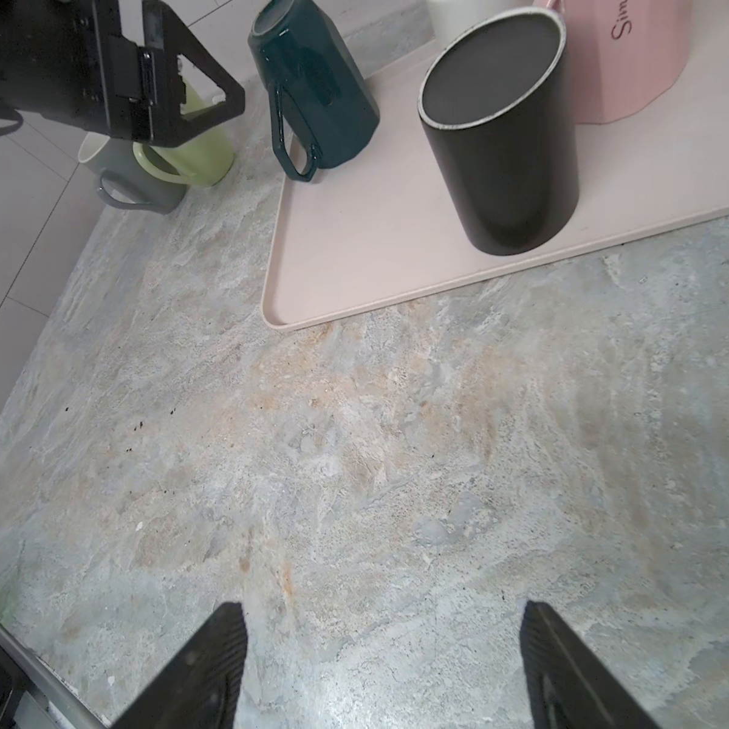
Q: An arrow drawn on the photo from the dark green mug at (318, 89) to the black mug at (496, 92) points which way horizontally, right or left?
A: Right.
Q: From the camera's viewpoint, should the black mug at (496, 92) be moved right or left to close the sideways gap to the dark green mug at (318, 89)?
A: Left.
